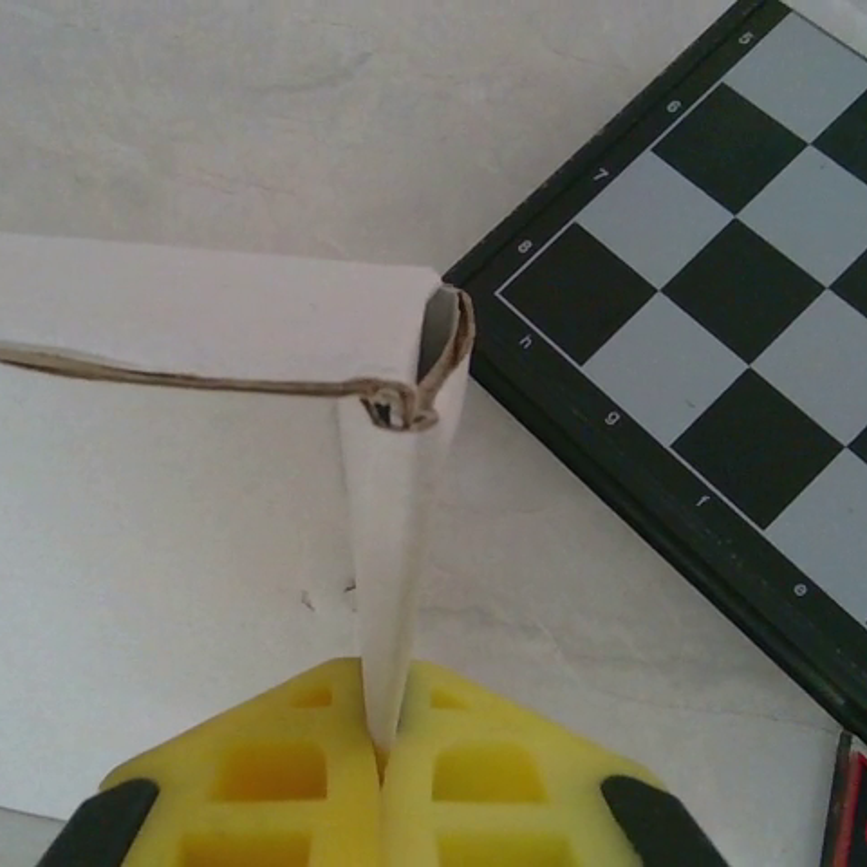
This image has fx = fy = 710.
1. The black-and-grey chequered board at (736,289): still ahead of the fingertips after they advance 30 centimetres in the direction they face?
No
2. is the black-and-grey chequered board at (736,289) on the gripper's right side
Yes
